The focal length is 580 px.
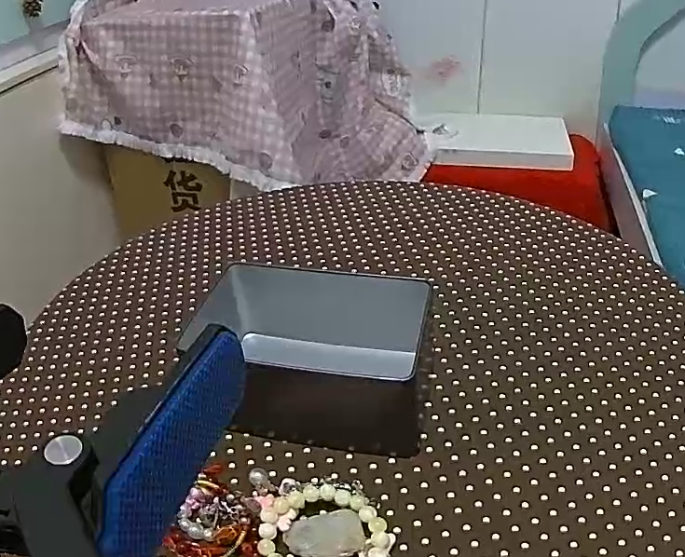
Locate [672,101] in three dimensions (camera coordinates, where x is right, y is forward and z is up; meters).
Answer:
(0.993, 1.478, 0.521)

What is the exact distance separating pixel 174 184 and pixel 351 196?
0.762 m

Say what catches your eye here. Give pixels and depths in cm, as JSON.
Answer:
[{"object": "pale stone", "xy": [328, 536], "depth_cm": 28.9}]

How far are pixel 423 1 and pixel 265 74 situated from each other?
29.97 inches

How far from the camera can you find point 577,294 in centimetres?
44.8

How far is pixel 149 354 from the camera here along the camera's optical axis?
431 millimetres

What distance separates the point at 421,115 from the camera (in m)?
1.692

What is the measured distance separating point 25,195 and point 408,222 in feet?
2.948

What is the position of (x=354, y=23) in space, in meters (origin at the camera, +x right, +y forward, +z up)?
(0.013, 1.323, 0.621)

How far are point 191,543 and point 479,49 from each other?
1605 millimetres

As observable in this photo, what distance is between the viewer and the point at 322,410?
0.328 m

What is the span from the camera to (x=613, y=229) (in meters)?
1.412

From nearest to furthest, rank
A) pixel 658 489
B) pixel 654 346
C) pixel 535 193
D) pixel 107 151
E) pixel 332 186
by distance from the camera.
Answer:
pixel 658 489
pixel 654 346
pixel 332 186
pixel 107 151
pixel 535 193

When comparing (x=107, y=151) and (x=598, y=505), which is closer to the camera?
(x=598, y=505)

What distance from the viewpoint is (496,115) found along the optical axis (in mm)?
1657

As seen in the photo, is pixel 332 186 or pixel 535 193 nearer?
pixel 332 186

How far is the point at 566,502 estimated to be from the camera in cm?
29.4

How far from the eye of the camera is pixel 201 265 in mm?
529
